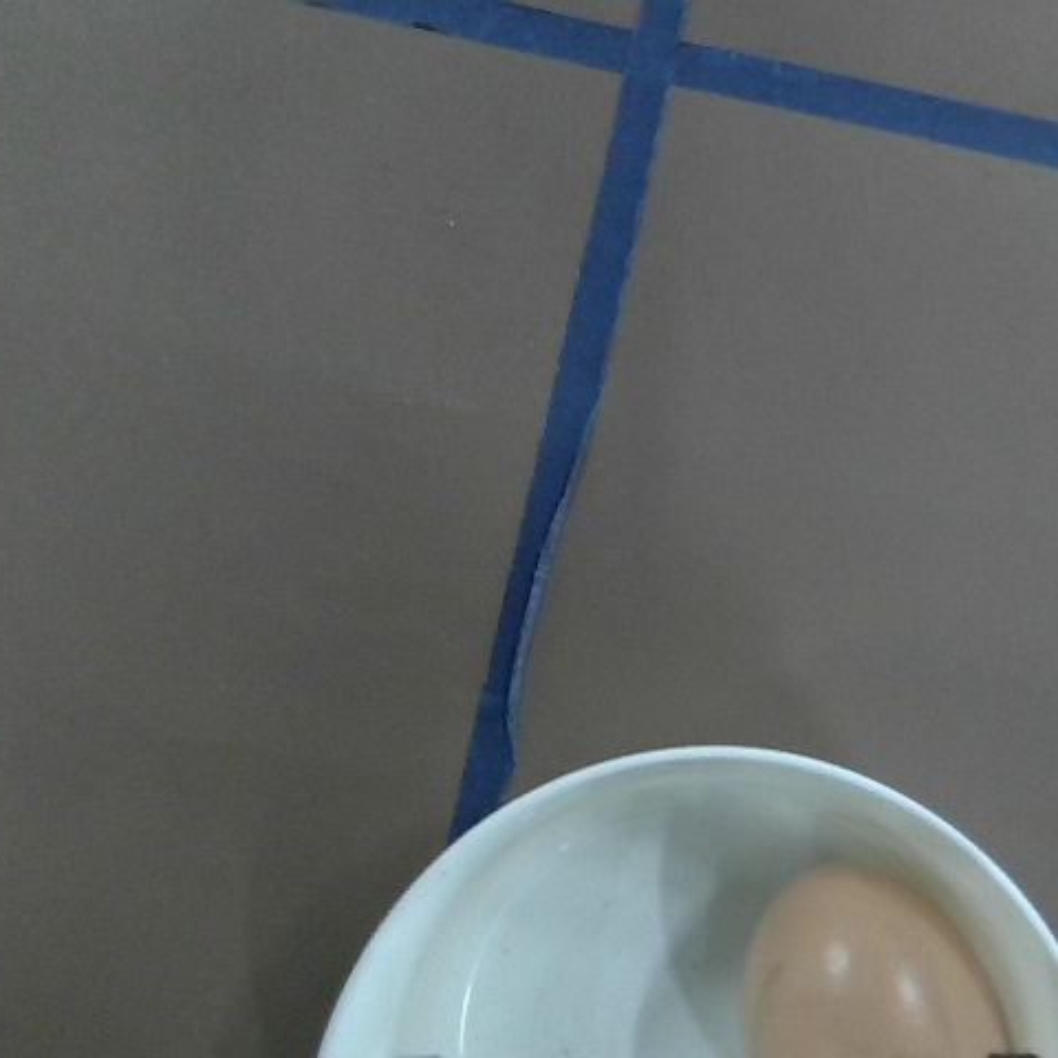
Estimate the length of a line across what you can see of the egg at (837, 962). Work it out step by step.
Physical span ~ 3.8 cm
Endpoints: (748, 962), (977, 962)
Span in the image = 977 - 748 = 229 px
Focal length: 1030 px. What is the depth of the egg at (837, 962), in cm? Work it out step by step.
Distance from the camera = focal length * physical span / span in the image = 1030 * 3.8 / 229 = 17.1 cm
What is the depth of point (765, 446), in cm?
20.8
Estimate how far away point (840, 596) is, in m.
0.206
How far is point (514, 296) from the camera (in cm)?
20.9
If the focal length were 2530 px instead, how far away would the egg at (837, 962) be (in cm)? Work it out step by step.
Distance from the camera = focal length * physical span / span in the image = 2530 * 3.8 / 229 = 42.0 cm
